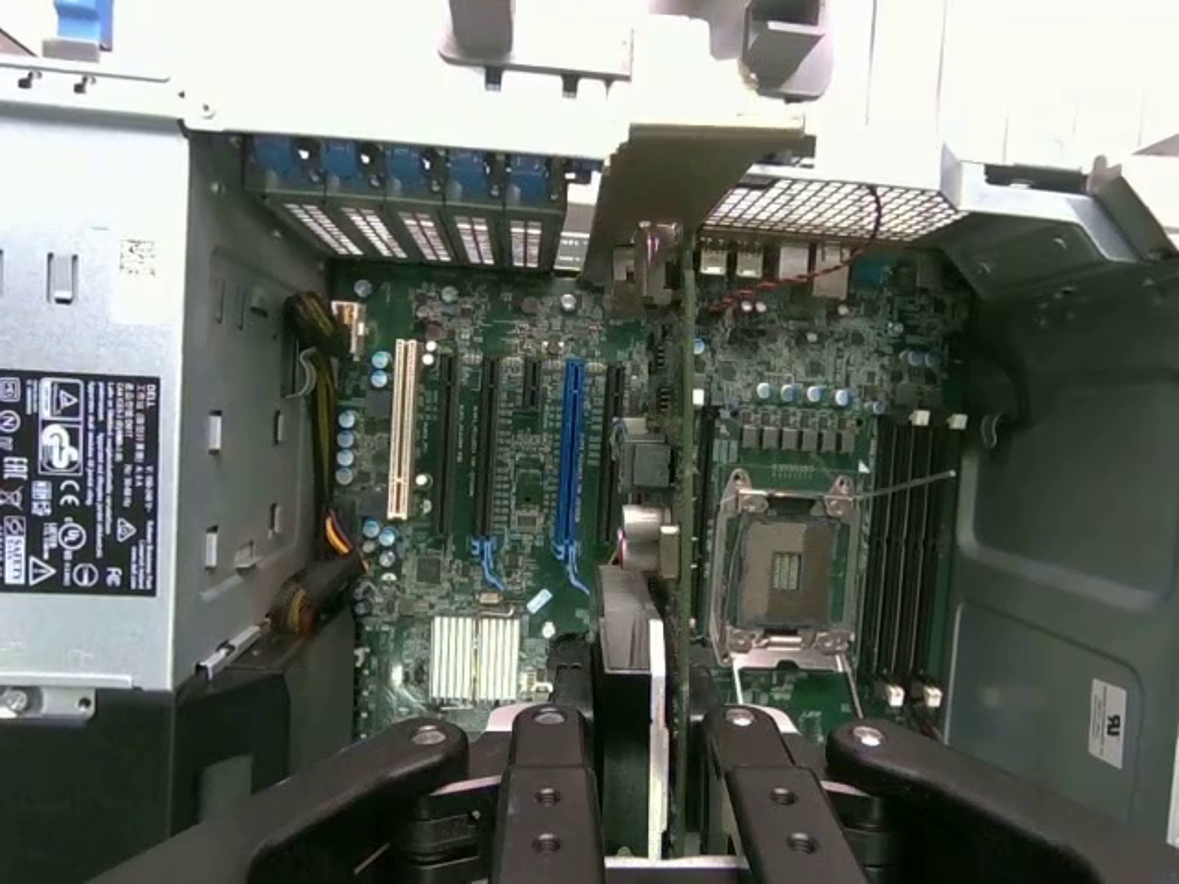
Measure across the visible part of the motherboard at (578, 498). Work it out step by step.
Physical span ≈ 31.6 cm
Edges: (334, 501), (951, 495)
Span in the image = √((951 − 334)² + (501 − 495)²) = 617 px
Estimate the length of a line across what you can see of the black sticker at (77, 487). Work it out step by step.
Physical span ≈ 6.3 cm
Edges: (75, 592), (80, 375)
Span in the image = √((80 − 75)² + (592 − 375)²) = 217 px
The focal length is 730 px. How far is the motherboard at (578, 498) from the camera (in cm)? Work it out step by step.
Distance = focal length × physical span ÷ span in the image = 730 × 31.6 ÷ 617 = 37.4 cm
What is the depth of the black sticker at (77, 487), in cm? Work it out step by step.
Distance = focal length × physical span ÷ span in the image = 730 × 6.3 ÷ 217 = 21.2 cm
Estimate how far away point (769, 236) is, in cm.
33.6
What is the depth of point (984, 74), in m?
0.394
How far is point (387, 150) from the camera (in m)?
0.231
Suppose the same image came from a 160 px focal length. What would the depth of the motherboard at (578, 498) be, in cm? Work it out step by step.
Distance = focal length × physical span ÷ span in the image = 160 × 31.6 ÷ 617 = 8.2 cm
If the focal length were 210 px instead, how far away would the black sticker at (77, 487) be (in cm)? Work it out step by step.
Distance = focal length × physical span ÷ span in the image = 210 × 6.3 ÷ 217 = 6.1 cm
